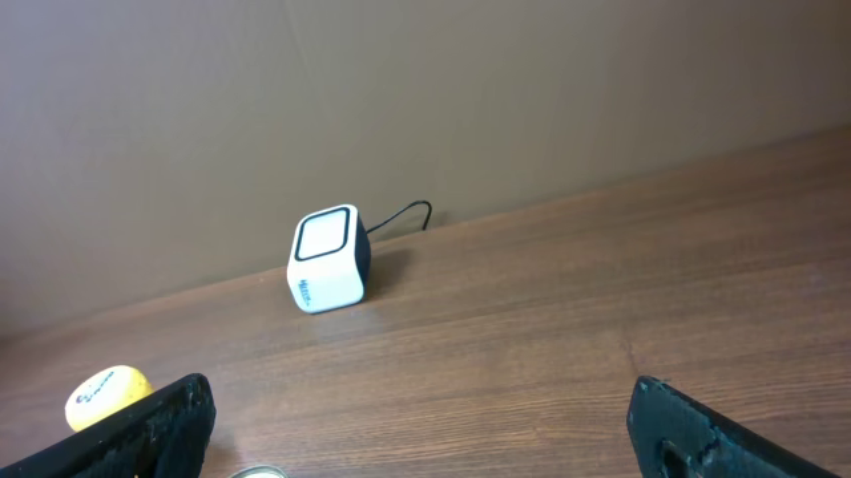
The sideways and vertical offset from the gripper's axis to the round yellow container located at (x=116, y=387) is 24.2 centimeters left and 17.7 centimeters down.
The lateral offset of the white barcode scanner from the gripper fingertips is 10.7 centimeters left.
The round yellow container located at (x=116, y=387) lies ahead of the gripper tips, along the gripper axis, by 18.4 centimeters.
